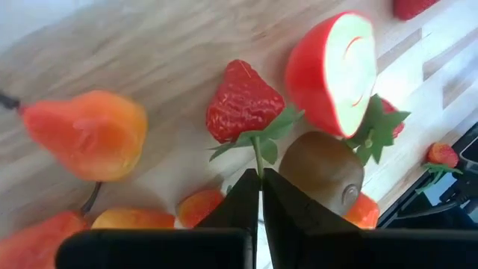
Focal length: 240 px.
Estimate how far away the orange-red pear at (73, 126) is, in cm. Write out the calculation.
Physical size ~ 2.4 cm
Edges: (72, 97), (76, 175)
Size in the image = sqrt((76 - 72)**2 + (175 - 97)**2) = 78 px
Depth = focal length * physical size / size in the image = 240 * 2.4 / 78 = 7.4 cm
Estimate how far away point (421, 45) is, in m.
0.171
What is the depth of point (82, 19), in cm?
8.0
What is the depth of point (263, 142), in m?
0.103
